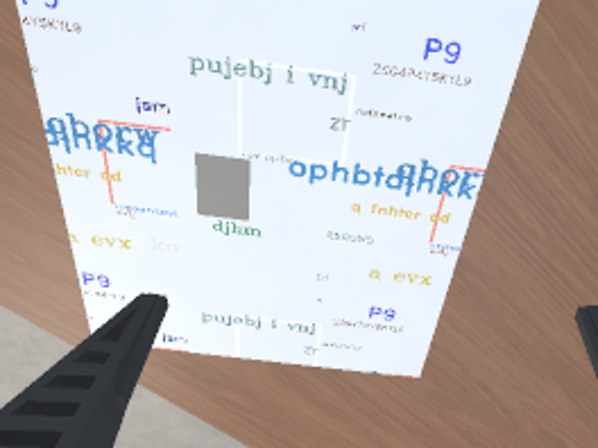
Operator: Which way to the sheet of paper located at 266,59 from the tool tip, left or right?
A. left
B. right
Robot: A
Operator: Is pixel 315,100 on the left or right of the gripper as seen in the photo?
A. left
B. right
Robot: A
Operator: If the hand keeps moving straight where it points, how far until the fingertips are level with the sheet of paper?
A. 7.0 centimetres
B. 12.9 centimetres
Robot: B
